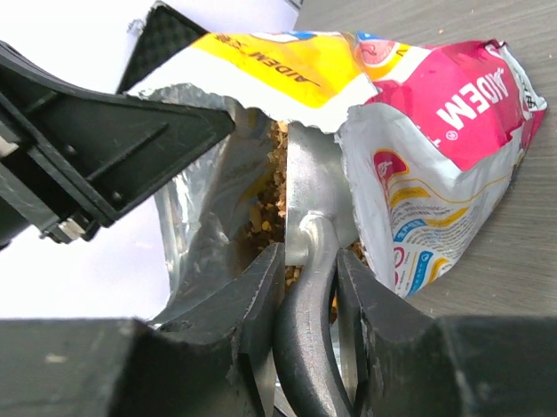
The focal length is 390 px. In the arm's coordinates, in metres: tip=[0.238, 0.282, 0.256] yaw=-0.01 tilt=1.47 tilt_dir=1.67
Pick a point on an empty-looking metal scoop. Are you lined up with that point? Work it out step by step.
Empty-looking metal scoop: pixel (314, 190)
Where the gripper would land if lowered vertically: (307, 257)
Error right in the image ≈ 0.005 m
Error up in the image ≈ 0.029 m
Image right, in the arm's axes = (cos(yaw), sin(yaw)) = (cos(-0.01), sin(-0.01)) = (1.000, -0.010)
Image up, in the arm's axes = (-sin(yaw), cos(yaw)) = (0.010, 1.000)
Move = error right × image right + error up × image up = 0.005 × (1.000, -0.010) + 0.029 × (0.010, 1.000) = (0.005, 0.029) m
Target = tip + move = (0.238, 0.282) + (0.005, 0.029) = (0.243, 0.311) m
Length of the move = √(0.005² + 0.029²) = 0.029 m
Lined up (within 0.02 m)? 0.029 ≥ 0.02, so no
